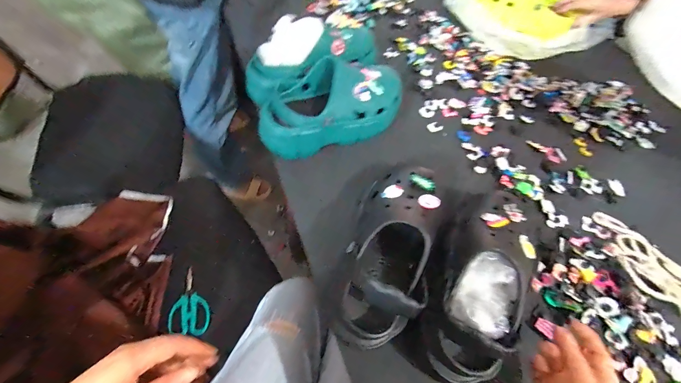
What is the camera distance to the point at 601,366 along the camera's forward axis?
12.01 inches

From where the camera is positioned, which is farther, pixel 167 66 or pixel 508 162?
pixel 167 66

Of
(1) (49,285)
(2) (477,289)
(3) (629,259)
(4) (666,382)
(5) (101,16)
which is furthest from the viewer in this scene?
(5) (101,16)

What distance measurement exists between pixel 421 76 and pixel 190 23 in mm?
601

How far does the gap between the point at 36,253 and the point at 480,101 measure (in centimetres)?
90.4

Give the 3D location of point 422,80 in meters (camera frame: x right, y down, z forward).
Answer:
(0.182, -0.244, 0.657)

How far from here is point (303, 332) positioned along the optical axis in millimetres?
587

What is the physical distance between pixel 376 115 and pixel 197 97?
0.698m

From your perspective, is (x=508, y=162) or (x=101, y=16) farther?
(x=101, y=16)

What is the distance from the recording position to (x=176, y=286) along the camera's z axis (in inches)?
27.37

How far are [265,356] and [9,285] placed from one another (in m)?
0.426

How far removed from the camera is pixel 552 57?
2.496 feet

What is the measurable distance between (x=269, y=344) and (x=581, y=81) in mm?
878

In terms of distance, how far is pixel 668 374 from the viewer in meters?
0.390

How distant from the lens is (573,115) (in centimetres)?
63.4

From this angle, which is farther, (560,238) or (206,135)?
(206,135)

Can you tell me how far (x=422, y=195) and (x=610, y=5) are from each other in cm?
81.5

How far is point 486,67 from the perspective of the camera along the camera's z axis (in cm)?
68.2

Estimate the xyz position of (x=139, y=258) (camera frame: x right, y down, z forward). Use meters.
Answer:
(-0.465, 0.155, 0.691)

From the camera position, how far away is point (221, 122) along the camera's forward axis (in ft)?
3.540

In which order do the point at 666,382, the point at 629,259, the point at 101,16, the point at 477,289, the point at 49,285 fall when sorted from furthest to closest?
the point at 101,16 → the point at 49,285 → the point at 629,259 → the point at 666,382 → the point at 477,289

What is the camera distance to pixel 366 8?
0.790 m

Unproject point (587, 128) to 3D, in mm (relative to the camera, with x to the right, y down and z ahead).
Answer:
(516, -131, 623)
